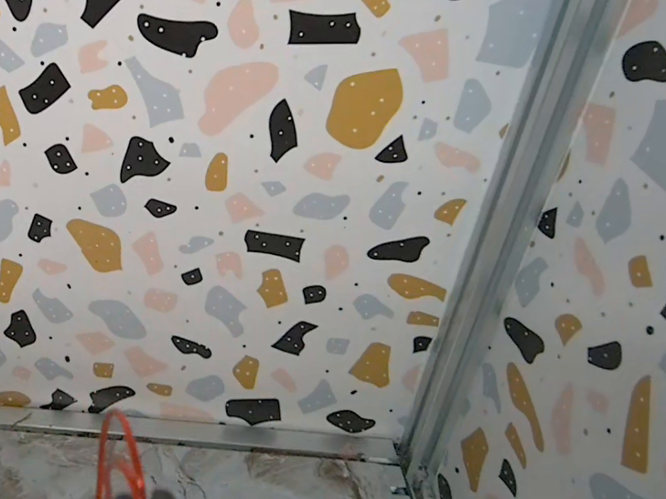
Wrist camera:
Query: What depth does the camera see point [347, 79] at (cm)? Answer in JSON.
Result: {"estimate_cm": 49}
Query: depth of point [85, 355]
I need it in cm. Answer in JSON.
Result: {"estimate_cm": 59}
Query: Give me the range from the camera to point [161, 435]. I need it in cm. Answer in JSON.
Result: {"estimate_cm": 62}
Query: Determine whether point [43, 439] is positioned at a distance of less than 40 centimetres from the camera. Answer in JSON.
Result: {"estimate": false}
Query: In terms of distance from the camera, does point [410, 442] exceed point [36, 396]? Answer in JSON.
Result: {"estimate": true}
